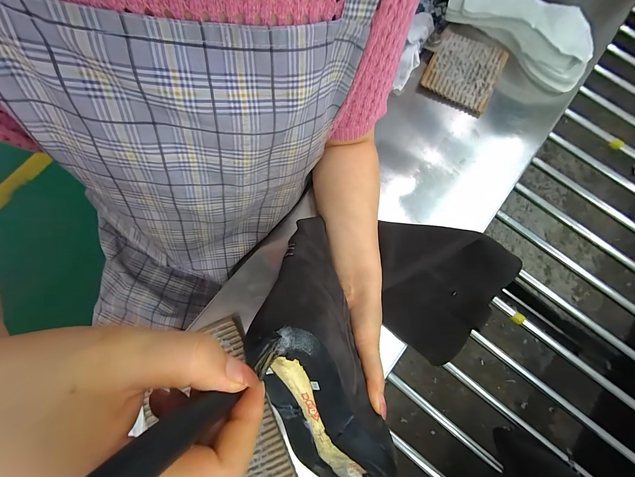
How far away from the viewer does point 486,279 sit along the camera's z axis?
37.6 centimetres

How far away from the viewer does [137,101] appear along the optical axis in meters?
0.190

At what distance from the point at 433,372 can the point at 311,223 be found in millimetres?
456

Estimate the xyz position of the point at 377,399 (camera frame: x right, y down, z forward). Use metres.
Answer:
(0.056, 0.151, 0.259)

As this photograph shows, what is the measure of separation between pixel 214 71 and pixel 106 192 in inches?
5.97

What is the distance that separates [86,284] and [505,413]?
66.1cm

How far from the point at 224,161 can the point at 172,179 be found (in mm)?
48

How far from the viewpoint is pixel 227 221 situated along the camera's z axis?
0.304 metres

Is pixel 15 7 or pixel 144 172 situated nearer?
pixel 15 7

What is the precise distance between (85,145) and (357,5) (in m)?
0.221

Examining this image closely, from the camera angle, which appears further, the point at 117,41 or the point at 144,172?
the point at 144,172

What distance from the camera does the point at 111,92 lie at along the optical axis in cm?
18.2

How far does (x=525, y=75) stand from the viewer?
0.472m

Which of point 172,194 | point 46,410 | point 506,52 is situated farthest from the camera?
point 506,52

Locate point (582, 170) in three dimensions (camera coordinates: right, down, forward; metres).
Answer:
(0.629, -0.161, 0.660)

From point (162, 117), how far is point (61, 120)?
0.067 m

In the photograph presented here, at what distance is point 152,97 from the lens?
18.5 centimetres

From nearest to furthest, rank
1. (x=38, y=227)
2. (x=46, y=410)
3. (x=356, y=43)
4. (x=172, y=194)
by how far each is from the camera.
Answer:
(x=46, y=410) → (x=356, y=43) → (x=172, y=194) → (x=38, y=227)

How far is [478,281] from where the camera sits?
37.5 centimetres

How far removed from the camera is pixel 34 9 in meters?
0.143

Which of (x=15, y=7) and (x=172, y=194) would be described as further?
(x=172, y=194)

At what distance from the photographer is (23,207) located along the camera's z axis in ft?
1.289

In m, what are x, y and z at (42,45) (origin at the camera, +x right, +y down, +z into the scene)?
(-0.155, -0.109, 0.157)
